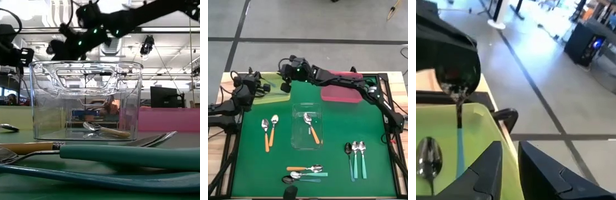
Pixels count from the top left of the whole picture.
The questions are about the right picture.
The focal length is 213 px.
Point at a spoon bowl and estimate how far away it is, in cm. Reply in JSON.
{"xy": [428, 158], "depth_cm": 32.3}
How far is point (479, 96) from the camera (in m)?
0.479
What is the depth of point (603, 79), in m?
2.940
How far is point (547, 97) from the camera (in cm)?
222.8
